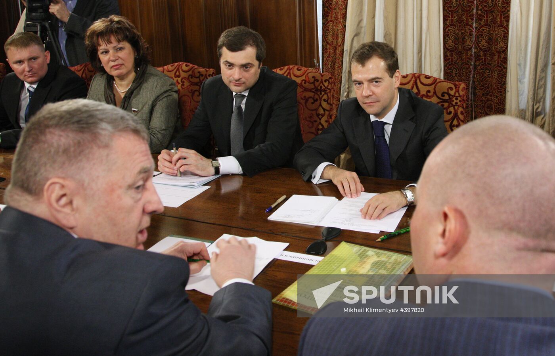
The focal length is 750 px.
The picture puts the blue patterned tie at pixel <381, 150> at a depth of 284 cm.
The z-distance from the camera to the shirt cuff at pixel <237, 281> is 182 cm.
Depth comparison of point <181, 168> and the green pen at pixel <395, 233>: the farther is point <181, 168>.
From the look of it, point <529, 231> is 137 cm from the camera.
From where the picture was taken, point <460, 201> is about 140 cm away.
